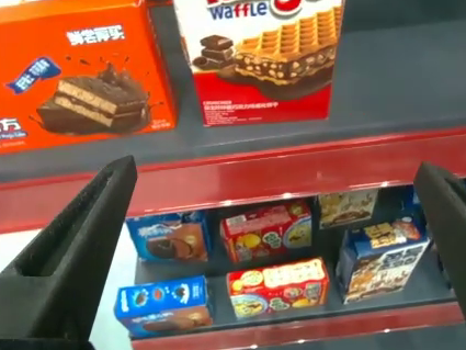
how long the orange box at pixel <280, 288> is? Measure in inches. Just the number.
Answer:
5.8
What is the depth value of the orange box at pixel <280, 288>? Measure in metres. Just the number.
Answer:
0.527
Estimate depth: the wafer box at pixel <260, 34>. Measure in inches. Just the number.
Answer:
8.7
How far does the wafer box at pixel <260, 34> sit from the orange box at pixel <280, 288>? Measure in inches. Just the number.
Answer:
15.4
